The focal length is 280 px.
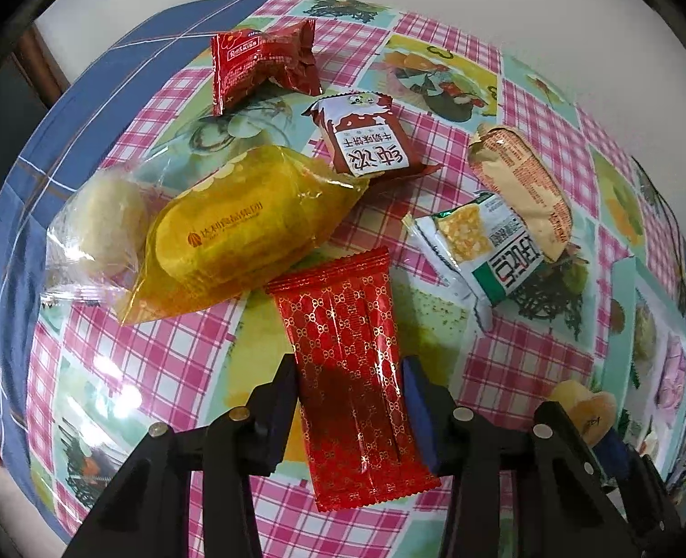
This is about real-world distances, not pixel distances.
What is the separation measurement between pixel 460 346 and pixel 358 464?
80mm

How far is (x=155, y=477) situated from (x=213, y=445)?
2.0 centimetres

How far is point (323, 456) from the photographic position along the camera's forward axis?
9.7 cm

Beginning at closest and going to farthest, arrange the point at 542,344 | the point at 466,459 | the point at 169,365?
1. the point at 466,459
2. the point at 169,365
3. the point at 542,344

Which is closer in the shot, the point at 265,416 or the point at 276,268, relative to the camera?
the point at 265,416

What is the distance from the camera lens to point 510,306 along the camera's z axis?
144 millimetres

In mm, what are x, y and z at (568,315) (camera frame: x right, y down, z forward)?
(158, 24, 146)

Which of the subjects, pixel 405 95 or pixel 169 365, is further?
pixel 405 95

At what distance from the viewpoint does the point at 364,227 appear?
14.6 centimetres

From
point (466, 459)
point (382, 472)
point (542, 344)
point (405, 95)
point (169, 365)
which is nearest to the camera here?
point (466, 459)

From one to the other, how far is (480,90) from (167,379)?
1.029ft

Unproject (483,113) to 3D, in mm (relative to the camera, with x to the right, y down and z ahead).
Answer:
(114, -137, 177)

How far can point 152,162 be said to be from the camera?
146mm

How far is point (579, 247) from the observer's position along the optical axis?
0.161 metres

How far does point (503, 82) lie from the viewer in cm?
19.2

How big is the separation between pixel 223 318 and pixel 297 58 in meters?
0.171

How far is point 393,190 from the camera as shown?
0.500 feet

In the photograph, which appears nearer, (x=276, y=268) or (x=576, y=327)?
(x=276, y=268)

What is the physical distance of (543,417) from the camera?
0.103 meters

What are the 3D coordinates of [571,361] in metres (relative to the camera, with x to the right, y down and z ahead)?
(0.159, 0.055, 0.139)

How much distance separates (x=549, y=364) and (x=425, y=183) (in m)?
0.141

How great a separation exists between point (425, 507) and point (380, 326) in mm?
110

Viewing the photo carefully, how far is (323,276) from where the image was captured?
11.7cm
